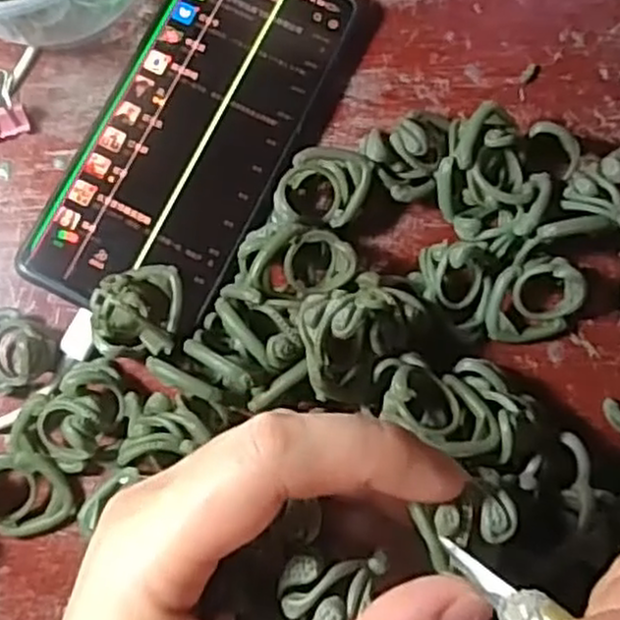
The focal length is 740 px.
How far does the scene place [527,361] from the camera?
0.961ft

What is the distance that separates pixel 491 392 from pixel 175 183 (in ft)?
0.449

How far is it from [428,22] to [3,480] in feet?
0.816

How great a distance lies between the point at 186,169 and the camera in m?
0.279

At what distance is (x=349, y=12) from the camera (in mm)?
291

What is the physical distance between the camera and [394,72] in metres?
0.302

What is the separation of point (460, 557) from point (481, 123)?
0.513 feet

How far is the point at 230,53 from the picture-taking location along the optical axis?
0.286m

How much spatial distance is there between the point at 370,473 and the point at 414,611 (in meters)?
0.032

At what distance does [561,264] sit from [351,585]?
5.83 inches

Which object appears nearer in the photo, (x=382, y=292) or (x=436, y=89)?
(x=382, y=292)

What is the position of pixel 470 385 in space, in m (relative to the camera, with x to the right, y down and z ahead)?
(0.054, 0.025, 0.266)

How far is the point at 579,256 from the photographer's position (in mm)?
302

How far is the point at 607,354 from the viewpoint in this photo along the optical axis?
0.972 feet

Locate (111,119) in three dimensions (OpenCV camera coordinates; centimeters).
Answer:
(-7.8, -7.5, 27.8)

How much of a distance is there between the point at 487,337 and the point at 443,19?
5.25 inches

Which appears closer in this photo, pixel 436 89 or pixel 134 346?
pixel 134 346

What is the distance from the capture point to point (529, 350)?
0.294m

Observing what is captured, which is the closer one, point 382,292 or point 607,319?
point 382,292

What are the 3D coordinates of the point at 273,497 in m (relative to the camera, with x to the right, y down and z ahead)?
(-0.008, 0.040, 0.165)

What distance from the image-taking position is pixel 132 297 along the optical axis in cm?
26.2
